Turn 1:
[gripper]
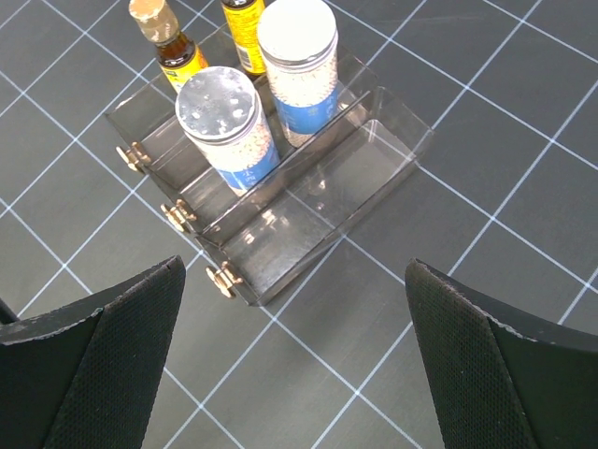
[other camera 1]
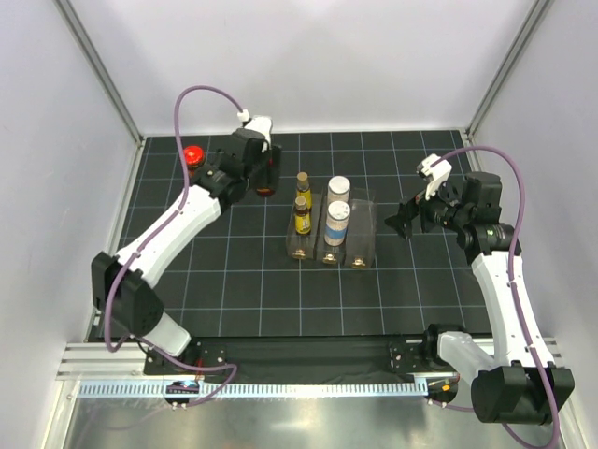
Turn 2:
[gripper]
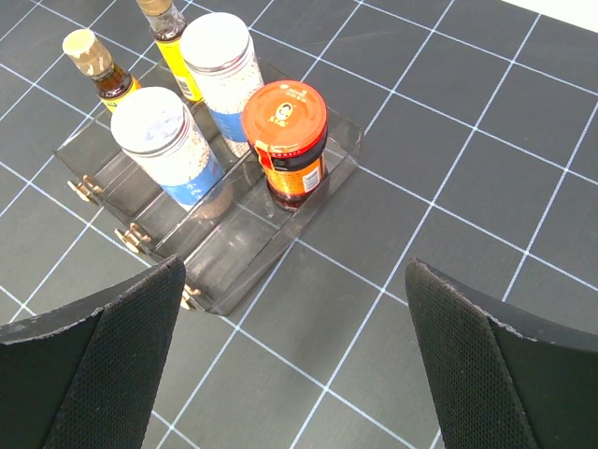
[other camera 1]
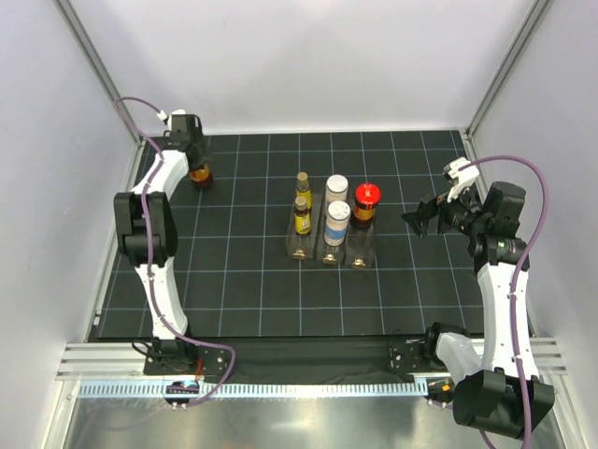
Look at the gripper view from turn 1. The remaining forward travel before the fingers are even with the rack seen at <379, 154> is 22.5 cm.
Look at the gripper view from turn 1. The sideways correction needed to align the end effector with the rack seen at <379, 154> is 8.5 cm right.
